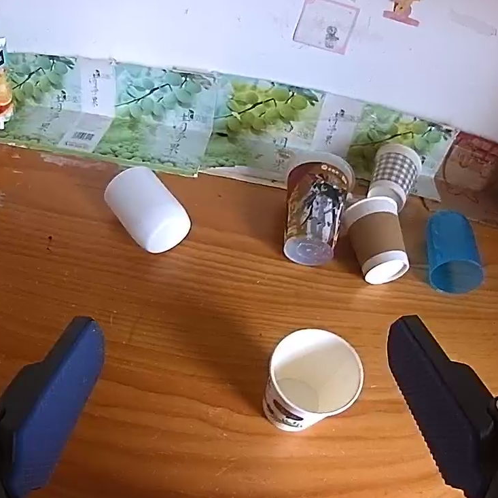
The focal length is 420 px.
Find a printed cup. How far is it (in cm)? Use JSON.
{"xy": [321, 180], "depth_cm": 46.2}
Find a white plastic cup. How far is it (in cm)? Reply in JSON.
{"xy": [155, 219], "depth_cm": 41.6}
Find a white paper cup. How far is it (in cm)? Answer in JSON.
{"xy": [317, 373], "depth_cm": 34.1}
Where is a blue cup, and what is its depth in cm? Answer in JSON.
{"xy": [442, 232], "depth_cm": 47.3}
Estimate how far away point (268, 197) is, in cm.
53.6
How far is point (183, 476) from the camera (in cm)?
28.6
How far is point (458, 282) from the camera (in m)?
0.47
